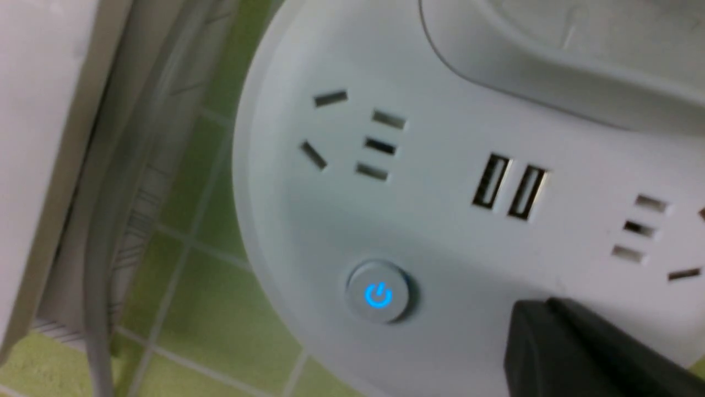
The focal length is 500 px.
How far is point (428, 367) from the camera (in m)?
0.127
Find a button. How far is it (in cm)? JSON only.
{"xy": [378, 287], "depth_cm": 12.0}
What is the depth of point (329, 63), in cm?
11.2
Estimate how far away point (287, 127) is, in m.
0.116
